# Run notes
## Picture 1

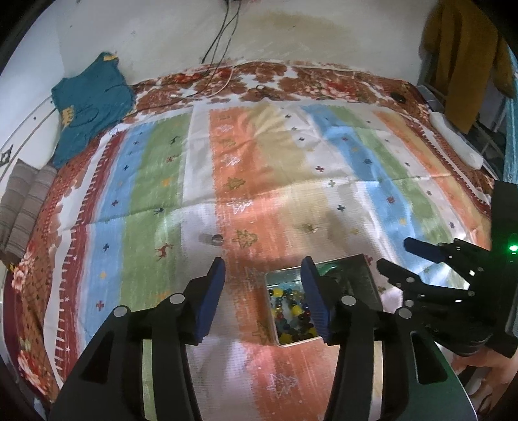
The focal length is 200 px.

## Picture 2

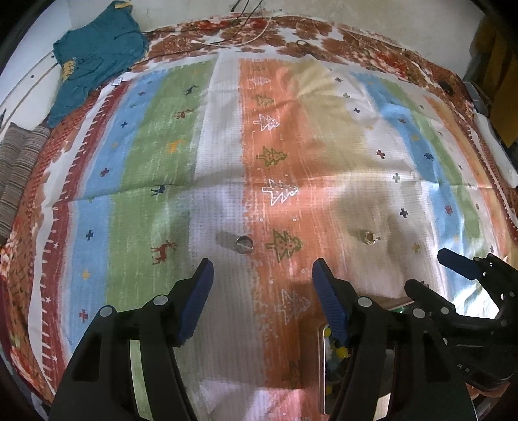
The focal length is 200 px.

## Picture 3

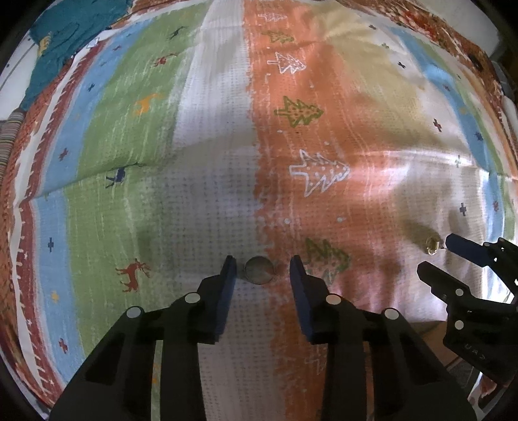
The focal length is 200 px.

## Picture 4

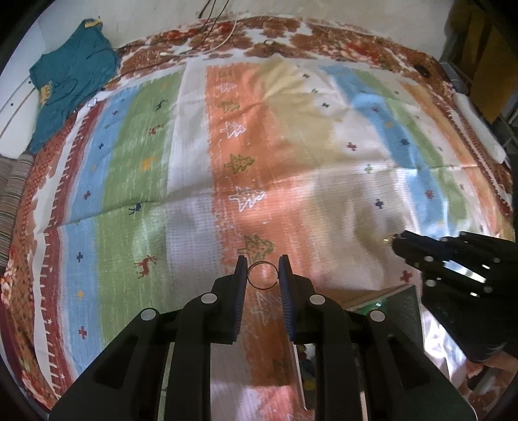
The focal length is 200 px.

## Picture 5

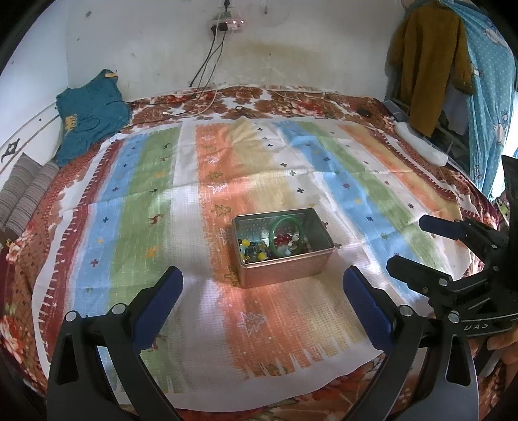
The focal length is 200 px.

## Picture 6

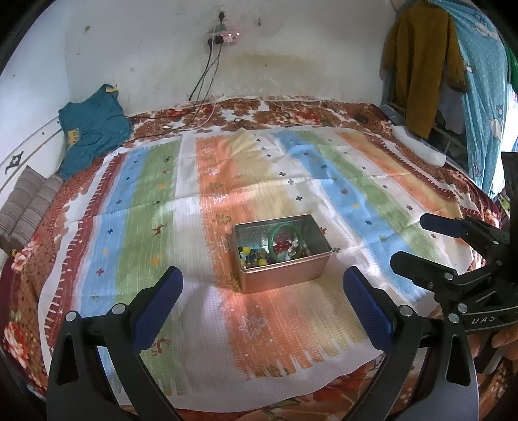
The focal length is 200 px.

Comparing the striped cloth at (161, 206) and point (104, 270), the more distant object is the striped cloth at (161, 206).
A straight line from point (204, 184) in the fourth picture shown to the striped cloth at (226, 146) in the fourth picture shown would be 75 mm long.
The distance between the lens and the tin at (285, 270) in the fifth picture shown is 275 mm.
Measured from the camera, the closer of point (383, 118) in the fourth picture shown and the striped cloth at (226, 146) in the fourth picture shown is the striped cloth at (226, 146) in the fourth picture shown.
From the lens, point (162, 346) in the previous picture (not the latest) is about 195 mm away.
